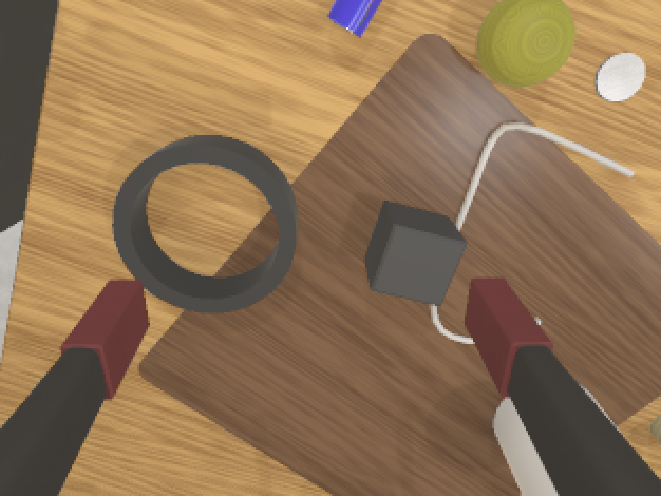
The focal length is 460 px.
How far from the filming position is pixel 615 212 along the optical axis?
258 millimetres

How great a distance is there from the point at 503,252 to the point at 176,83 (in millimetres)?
201

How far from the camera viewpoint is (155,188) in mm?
245

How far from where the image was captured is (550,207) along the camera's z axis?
256 mm

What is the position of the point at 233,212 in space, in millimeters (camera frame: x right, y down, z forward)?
(-55, -21, 253)

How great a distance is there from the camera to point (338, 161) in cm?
24.1

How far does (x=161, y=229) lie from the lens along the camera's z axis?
25.6cm

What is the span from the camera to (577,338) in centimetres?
29.4

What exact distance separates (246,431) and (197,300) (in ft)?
0.399

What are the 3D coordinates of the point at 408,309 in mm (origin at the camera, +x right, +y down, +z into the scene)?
(46, 36, 282)

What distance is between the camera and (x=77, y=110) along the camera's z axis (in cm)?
22.6

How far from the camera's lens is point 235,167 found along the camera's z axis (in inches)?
8.53
